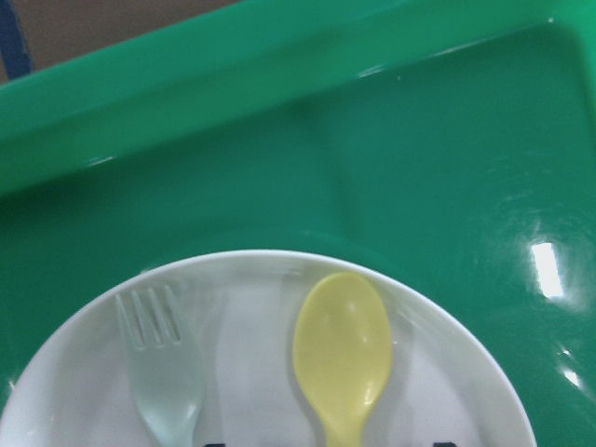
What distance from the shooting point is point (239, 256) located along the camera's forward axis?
0.438 ft

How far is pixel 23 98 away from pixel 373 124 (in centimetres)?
10.4

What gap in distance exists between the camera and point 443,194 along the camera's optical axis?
0.490ft

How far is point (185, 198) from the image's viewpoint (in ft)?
0.492

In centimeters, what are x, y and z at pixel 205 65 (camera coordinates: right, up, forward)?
(-2.5, 4.3, 11.5)

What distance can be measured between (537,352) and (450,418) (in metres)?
0.041

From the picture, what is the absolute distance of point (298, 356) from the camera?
0.145 metres

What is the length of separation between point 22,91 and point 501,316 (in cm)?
16.6

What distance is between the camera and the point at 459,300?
15.4 cm

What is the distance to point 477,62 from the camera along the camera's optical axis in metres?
0.143

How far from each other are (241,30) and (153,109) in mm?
47

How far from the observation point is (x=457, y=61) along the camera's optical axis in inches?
5.61

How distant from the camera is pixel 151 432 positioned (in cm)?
14.9

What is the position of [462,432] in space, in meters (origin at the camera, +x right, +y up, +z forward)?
(0.057, -0.071, 0.149)

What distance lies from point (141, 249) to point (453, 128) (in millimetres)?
116

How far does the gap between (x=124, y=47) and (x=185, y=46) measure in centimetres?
1.6

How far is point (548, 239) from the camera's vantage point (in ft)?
0.495

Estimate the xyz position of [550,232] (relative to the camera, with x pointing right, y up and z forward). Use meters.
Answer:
(0.088, -0.002, 0.151)
